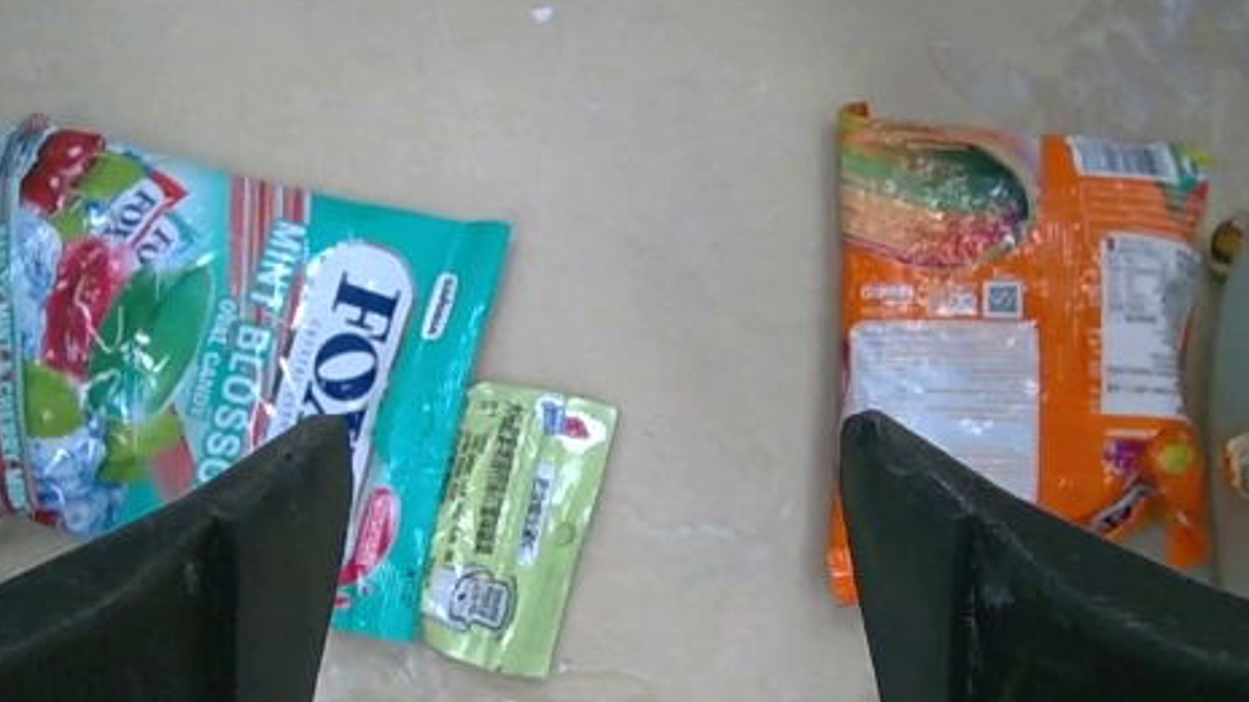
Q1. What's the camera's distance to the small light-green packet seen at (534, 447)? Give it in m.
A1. It's about 0.343 m away.

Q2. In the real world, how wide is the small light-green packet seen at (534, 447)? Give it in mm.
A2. The small light-green packet seen at (534, 447): about 45 mm.

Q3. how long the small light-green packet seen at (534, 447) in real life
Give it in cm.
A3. Somewhere around 8.9 cm.

